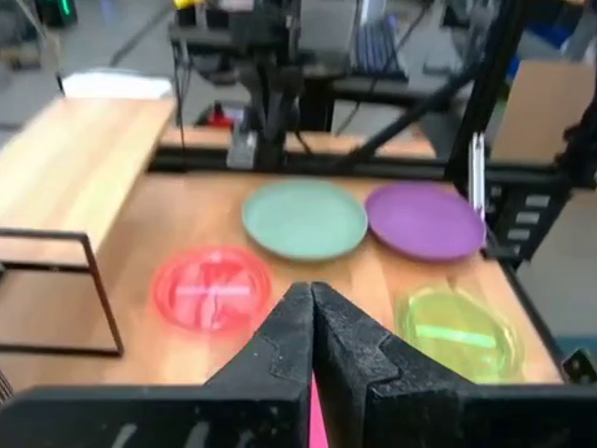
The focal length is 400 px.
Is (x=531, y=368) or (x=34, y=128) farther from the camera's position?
(x=34, y=128)

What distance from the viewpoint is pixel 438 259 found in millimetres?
604

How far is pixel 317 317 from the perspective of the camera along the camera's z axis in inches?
3.29

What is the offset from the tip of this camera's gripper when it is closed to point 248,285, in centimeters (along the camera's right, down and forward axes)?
(-7.3, 6.4, 44.0)

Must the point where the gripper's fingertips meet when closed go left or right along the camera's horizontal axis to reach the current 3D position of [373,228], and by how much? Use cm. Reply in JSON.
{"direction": "right", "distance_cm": 11.2}

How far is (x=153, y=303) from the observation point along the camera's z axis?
51.3cm

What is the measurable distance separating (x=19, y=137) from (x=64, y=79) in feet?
0.767

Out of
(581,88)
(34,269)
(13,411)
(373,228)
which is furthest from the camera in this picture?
(581,88)

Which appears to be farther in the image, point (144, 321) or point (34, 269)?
point (144, 321)

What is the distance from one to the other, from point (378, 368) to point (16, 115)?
9.458 feet

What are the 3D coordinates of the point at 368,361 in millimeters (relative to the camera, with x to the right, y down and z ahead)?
(11, 21, 63)

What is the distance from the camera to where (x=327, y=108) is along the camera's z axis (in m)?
1.007

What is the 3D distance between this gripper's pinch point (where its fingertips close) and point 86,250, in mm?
308

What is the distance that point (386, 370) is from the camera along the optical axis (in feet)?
0.196

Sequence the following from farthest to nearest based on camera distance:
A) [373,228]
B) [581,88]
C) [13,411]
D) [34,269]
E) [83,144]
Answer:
[581,88]
[373,228]
[83,144]
[34,269]
[13,411]

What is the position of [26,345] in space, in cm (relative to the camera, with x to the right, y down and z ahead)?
(-31.6, 14.1, 44.5)

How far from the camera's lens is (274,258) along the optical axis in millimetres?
597

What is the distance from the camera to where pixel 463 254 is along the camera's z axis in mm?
610

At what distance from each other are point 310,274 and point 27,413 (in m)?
0.549

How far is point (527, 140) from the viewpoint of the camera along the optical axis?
2006 millimetres

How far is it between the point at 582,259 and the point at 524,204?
1.271 meters

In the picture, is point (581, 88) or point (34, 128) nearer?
point (34, 128)

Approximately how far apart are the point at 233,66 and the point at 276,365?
1.575 feet

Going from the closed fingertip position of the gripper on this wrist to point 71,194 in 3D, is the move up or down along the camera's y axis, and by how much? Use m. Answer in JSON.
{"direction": "up", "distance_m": 0.053}

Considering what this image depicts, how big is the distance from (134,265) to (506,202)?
0.712 m

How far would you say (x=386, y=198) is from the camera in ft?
2.345

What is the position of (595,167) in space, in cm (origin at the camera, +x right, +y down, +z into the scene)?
(56.7, -10.8, 79.9)
